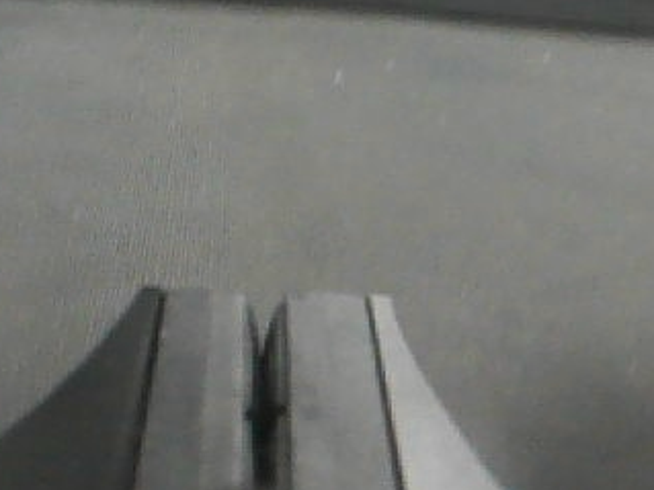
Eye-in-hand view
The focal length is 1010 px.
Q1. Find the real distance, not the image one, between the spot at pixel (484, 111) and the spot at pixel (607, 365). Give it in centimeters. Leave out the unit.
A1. 31.1

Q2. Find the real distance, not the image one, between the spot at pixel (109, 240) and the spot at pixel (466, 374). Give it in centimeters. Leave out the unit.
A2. 17.7

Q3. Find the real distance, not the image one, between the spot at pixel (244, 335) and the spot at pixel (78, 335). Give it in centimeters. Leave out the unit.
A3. 31.6

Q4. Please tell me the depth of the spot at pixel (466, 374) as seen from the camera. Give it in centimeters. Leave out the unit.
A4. 42.2

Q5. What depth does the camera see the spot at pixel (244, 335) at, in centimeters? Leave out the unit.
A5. 10.6

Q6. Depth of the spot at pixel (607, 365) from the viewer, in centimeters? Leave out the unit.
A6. 43.9

